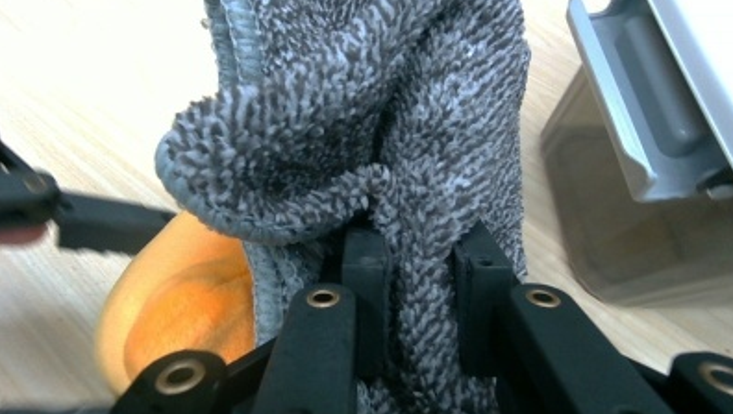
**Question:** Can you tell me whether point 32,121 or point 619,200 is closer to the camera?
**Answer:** point 619,200

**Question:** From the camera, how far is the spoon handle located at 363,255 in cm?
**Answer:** not in the image

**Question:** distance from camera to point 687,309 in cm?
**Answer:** approximately 22.2 cm

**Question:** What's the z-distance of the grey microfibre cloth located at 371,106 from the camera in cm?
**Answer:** approximately 8.3 cm

